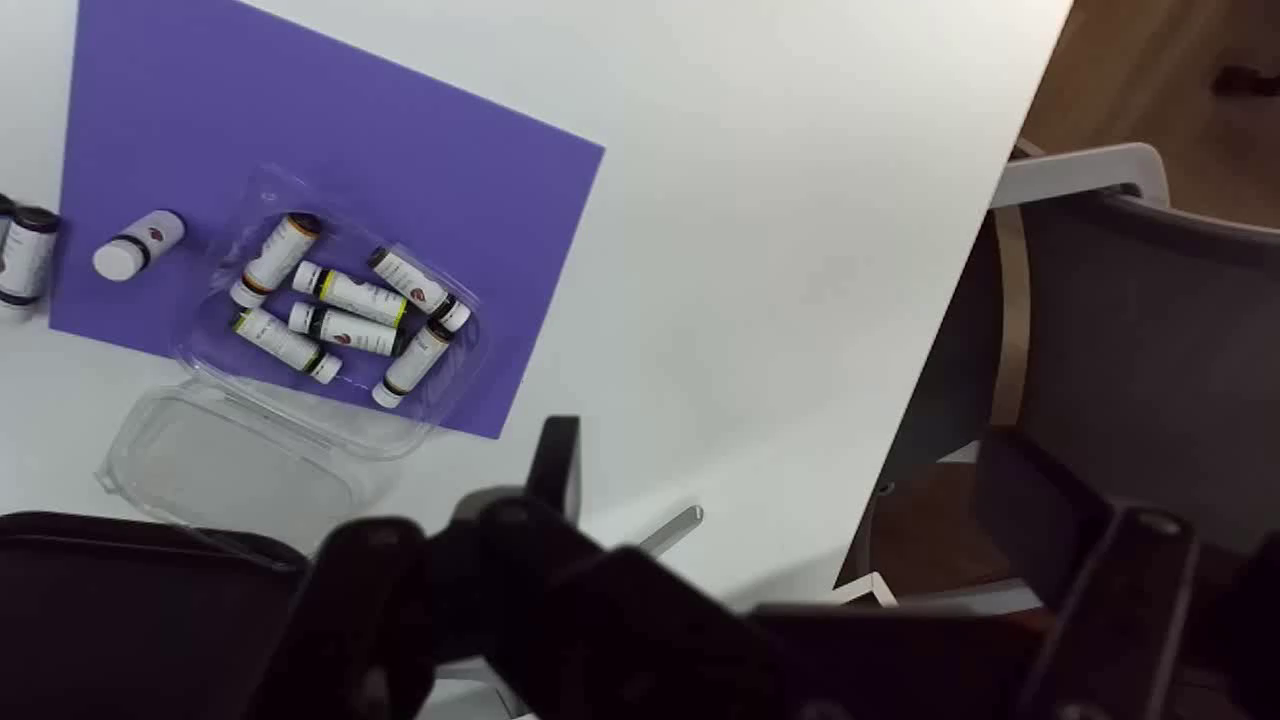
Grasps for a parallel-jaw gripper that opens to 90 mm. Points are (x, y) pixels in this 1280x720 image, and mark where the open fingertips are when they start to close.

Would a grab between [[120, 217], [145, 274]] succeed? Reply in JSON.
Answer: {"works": true}

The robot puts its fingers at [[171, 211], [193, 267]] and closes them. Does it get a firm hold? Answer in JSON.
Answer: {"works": false, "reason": "slips"}

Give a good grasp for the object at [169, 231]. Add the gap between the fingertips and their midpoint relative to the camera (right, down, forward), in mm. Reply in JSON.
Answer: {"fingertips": [[107, 217], [168, 273]], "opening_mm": 45, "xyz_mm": [-316, -73, 458]}

